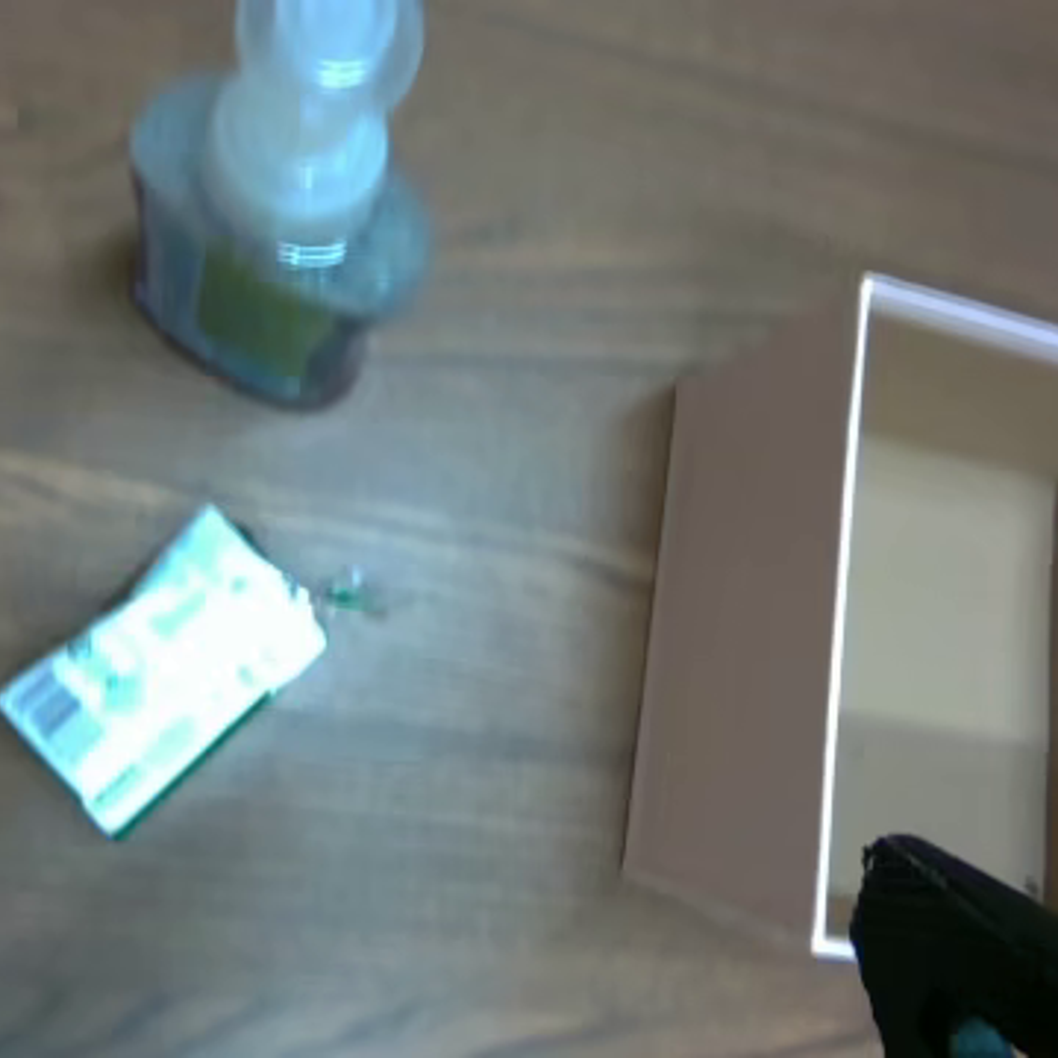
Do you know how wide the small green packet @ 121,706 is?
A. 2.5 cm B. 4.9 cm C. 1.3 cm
B
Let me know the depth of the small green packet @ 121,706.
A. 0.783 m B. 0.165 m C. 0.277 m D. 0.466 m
C
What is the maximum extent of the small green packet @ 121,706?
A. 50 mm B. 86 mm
B
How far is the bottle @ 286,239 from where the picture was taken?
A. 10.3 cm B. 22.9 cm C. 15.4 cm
B
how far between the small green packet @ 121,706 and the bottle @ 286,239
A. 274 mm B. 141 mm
B
